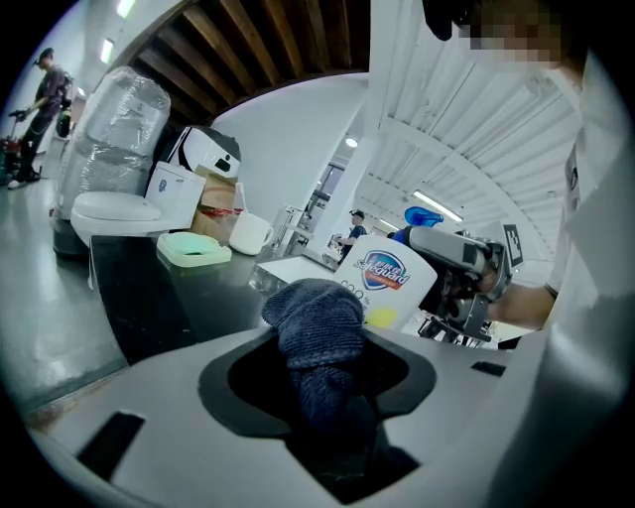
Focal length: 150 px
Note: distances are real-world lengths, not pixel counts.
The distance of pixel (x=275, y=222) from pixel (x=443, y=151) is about 2.41 m.
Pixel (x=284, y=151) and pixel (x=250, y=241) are 1.28 m apart.
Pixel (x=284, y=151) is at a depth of 1.22 m.
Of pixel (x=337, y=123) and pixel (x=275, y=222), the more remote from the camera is pixel (x=337, y=123).
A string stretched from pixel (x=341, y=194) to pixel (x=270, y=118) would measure 1.29 m.
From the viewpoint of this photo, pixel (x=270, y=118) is 1.22 m away.
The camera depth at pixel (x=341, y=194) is 2.00 m.
